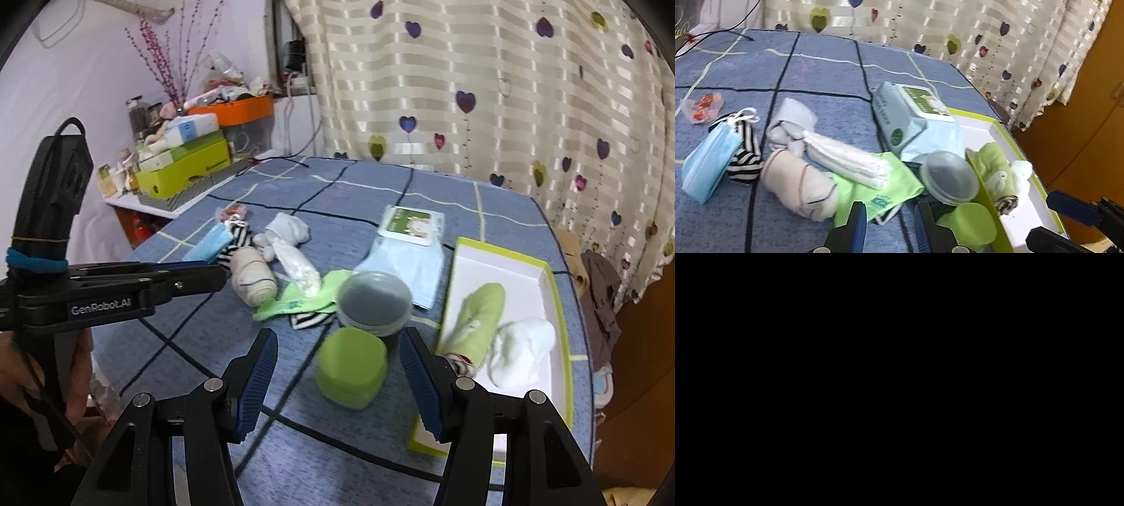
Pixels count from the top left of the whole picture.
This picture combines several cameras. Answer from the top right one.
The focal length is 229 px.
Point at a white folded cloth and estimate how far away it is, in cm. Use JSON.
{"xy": [852, 158], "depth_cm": 22.5}
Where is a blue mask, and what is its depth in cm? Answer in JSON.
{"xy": [710, 158], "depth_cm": 17.5}
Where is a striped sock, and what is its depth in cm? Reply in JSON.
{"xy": [743, 158], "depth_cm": 21.2}
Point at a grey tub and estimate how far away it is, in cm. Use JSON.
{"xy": [948, 176], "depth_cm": 24.3}
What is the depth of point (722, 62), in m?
0.34
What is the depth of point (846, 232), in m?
0.09
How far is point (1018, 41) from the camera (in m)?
0.78
